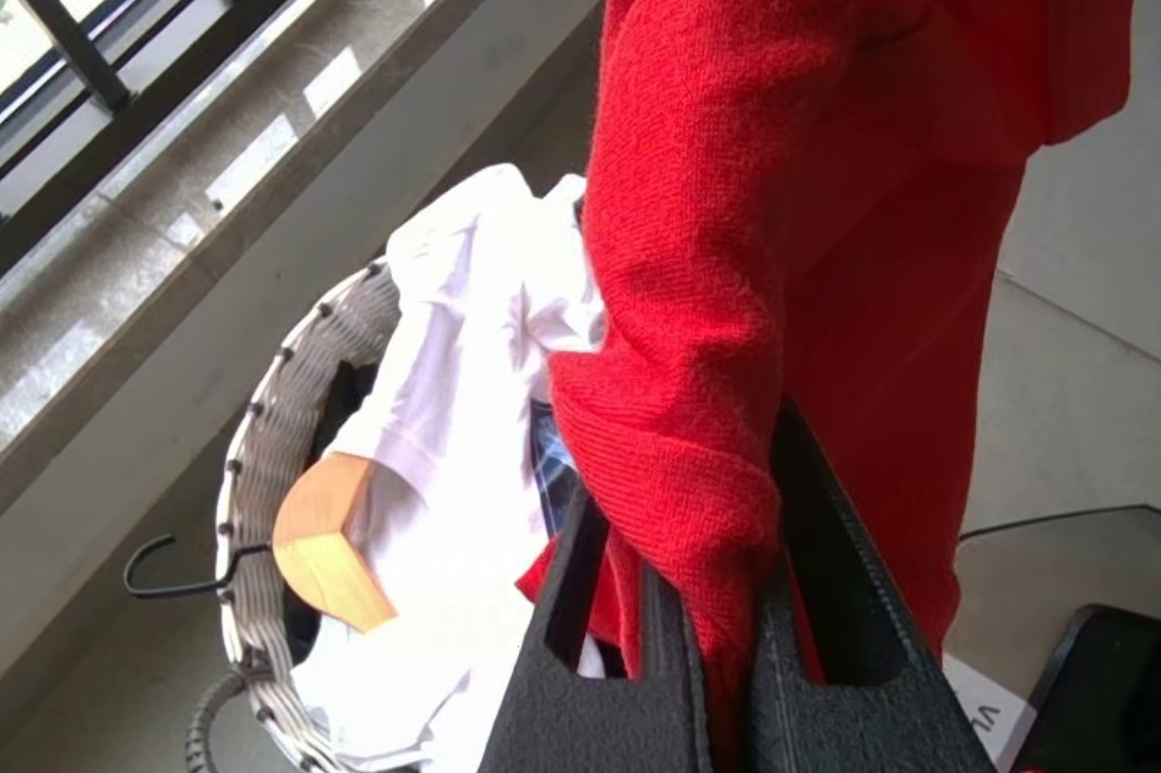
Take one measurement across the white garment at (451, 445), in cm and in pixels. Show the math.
Actual size ≈ 38.2 cm
Edge pixels: (368, 771), (521, 176)
Apparent size = √((521 - 368)² + (771 - 176)²) = 614 px
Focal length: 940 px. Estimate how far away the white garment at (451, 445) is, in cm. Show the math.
Depth = focal length · actual size / apparent size = 940 · 38.2 / 614 = 58.5 cm
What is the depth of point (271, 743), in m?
0.84
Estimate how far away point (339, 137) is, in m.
0.78
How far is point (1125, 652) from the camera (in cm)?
61.9
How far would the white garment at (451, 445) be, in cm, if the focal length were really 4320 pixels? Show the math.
Depth = focal length · actual size / apparent size = 4320 · 38.2 / 614 = 268.8 cm
